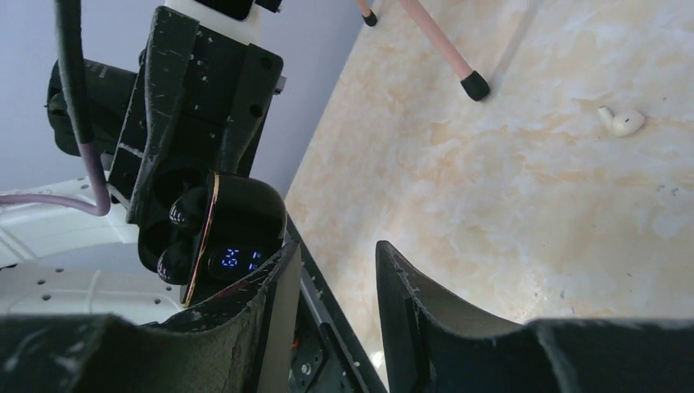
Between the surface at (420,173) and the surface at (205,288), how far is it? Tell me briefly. Looks like 30.4cm.
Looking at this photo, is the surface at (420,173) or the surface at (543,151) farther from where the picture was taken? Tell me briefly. The surface at (420,173).
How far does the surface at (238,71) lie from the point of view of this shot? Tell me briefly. Looks like 20.8cm.
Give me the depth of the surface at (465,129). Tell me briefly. About 35.3cm from the camera.
